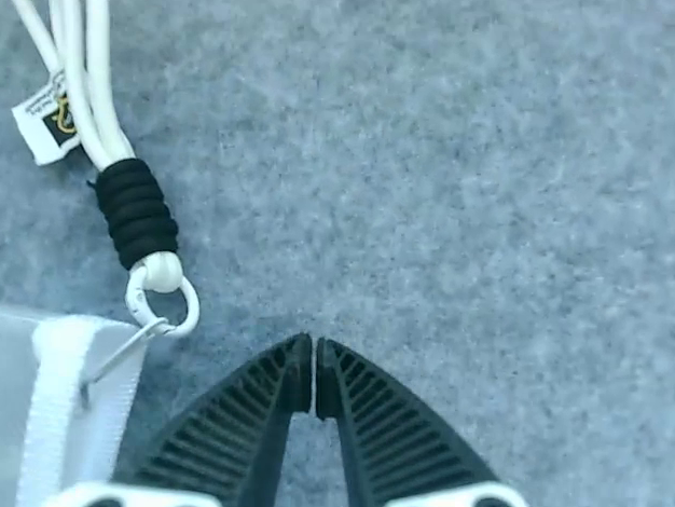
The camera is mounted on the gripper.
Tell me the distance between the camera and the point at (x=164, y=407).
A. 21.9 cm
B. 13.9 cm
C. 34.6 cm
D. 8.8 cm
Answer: B. 13.9 cm
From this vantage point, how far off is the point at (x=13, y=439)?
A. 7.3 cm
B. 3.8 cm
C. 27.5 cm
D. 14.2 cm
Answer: D. 14.2 cm
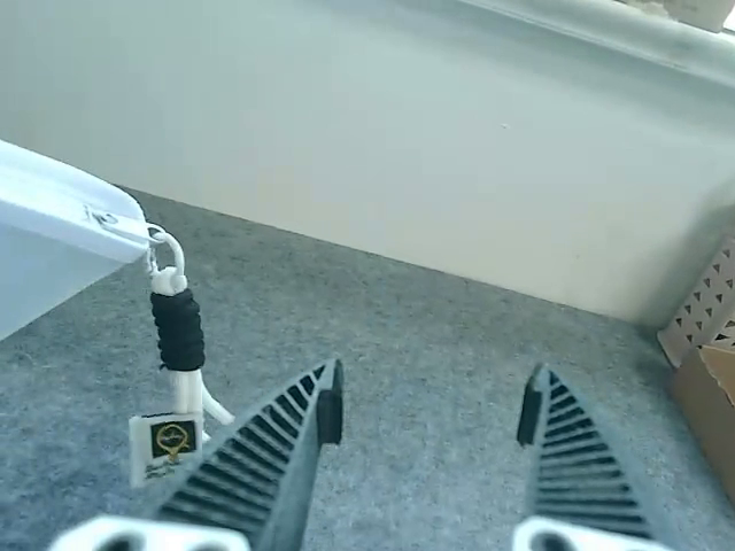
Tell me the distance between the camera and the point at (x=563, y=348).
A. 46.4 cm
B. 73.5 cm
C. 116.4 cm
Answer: A. 46.4 cm
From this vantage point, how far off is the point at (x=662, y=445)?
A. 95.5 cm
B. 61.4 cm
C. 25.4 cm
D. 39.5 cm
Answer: D. 39.5 cm
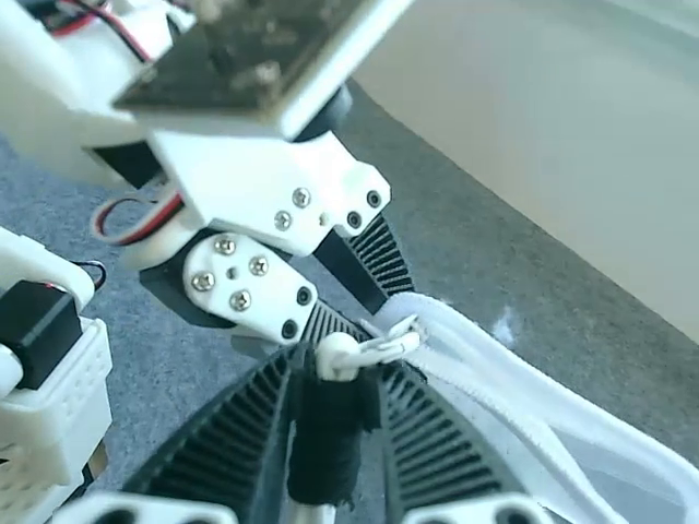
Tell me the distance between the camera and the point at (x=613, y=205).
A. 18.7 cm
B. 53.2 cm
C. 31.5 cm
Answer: B. 53.2 cm
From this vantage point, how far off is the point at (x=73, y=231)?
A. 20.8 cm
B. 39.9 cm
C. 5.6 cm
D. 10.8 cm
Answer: B. 39.9 cm
